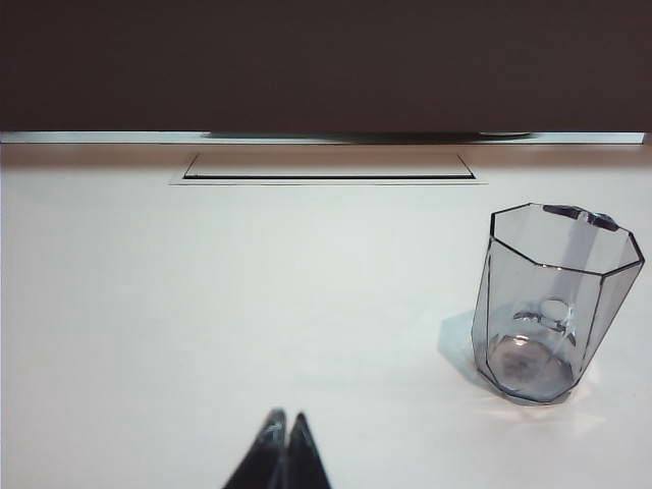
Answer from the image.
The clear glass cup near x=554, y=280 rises 0.103m from the table.
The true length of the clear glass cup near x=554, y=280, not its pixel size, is 0.123m.
